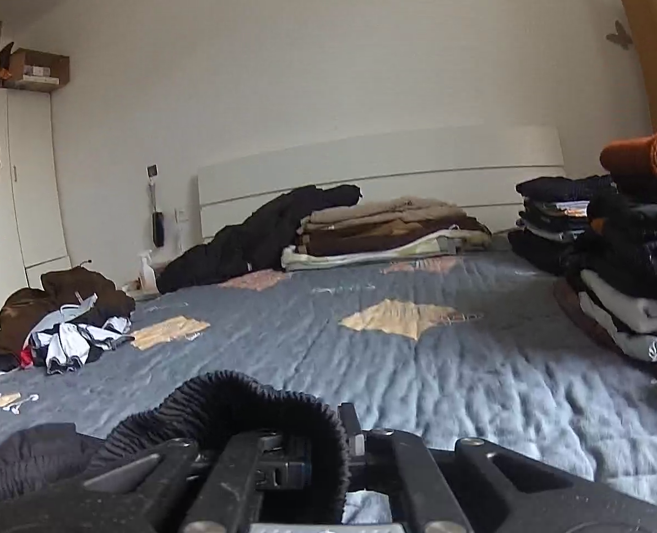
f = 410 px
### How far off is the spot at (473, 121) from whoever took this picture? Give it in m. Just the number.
1.6

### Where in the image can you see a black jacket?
(264, 236)

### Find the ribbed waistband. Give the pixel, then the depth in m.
(231, 401), 0.1 metres

